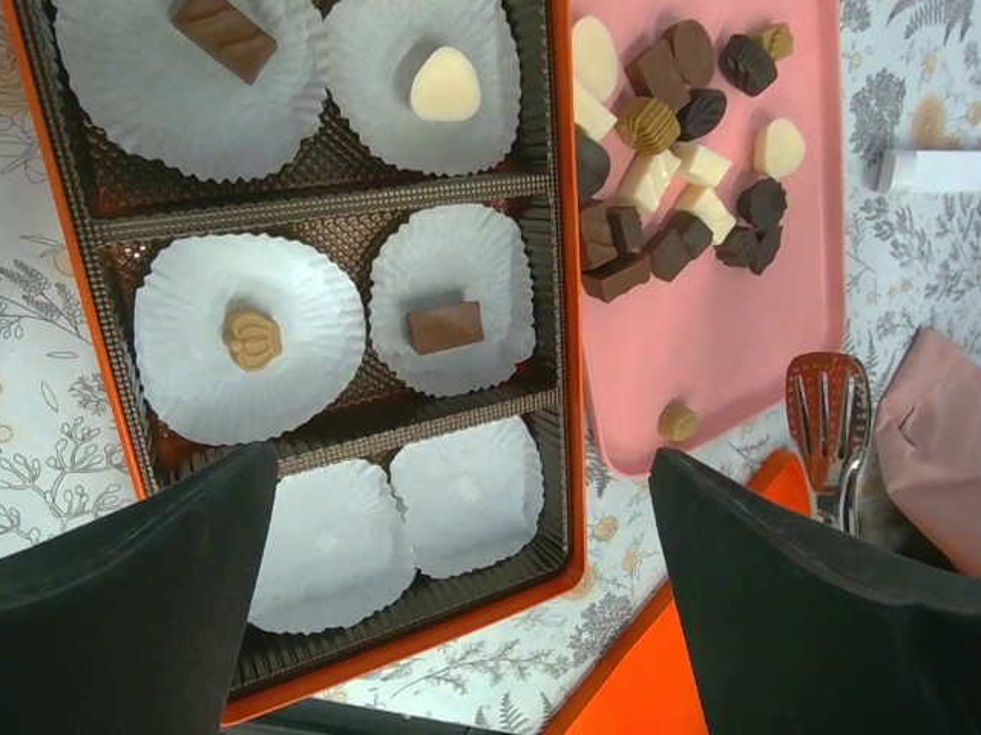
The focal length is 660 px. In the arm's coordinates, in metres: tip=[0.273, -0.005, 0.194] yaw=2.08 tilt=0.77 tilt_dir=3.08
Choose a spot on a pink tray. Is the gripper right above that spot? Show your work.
Pink tray: pixel (695, 340)
Where the gripper would land: (293, 331)
Offset right in the picture: about 0.254 m
Offset up in the picture: about -0.027 m
Picture right, in the arm's axes = (cos(yaw), sin(yaw)) = (cos(2.08), sin(2.08)) = (-0.487, 0.873)
Picture up, in the arm's axes = (-sin(yaw), cos(yaw)) = (-0.873, -0.487)
Move = offset right * picture right + offset up * picture up = 0.254 * (-0.487, 0.873) + (-0.027) * (-0.873, -0.487) = (-0.100, 0.235) m
Goal = tip + move = (0.273, -0.005) + (-0.100, 0.235) = (0.173, 0.230) m
Length of the move = sqrt((-0.100)^2 + 0.235^2) = 0.255 m
Lined up (within 0.02 m)? 0.255 >= 0.02, so no
